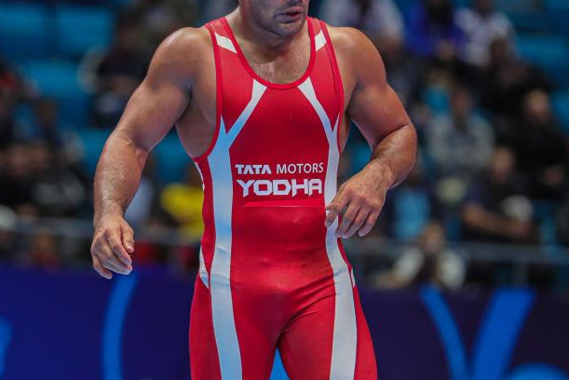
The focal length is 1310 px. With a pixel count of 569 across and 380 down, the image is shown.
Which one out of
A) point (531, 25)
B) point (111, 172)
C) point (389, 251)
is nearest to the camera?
point (111, 172)

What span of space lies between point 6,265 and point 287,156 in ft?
18.3

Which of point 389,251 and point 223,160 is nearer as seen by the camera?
point 223,160

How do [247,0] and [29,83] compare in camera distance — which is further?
[29,83]

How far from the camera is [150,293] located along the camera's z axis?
36.6 ft

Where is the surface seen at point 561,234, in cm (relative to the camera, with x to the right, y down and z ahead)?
(277, 44, 1317)

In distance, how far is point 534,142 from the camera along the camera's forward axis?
571 inches

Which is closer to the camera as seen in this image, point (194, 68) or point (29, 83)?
point (194, 68)

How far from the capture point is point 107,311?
36.4 feet

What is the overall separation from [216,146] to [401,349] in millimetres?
5826

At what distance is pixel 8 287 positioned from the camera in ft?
35.7

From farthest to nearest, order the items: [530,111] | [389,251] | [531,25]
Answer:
[531,25] → [530,111] → [389,251]

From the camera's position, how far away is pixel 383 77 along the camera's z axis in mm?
6154

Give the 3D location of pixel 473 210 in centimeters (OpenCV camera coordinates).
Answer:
(190, 21, 1318)

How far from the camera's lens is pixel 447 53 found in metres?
15.9

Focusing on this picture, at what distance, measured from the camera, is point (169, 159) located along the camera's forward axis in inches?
573

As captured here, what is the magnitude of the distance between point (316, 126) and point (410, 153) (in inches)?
19.2

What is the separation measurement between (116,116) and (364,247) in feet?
13.5

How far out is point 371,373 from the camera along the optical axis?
19.2ft

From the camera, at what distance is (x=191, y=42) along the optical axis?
5920 mm

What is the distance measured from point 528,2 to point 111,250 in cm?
1386

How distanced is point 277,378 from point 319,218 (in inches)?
214

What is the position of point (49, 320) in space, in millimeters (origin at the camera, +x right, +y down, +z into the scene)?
(-1968, 1097, 10948)
